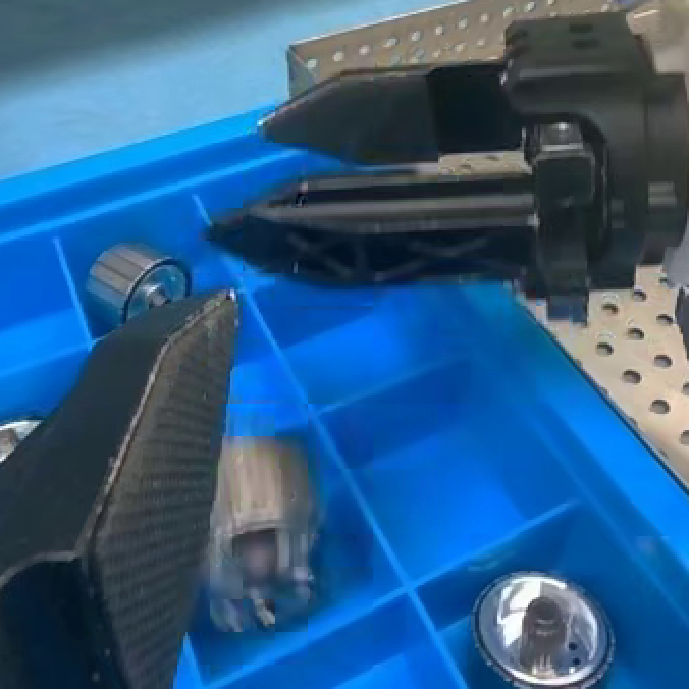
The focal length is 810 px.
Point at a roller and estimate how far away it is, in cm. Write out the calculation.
Pixel: (257, 508)
Edges: (254, 629), (271, 436)
Size in pixels = √((271 - 254)² + (629 - 436)²) = 194 px
Real size ≈ 4.9 cm
Distance from the camera = focal length × real size / size in pixels = 810 × 4.9 / 194 = 20.5 cm
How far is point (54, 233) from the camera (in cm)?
27.9
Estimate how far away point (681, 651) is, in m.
0.183
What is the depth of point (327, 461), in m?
0.222
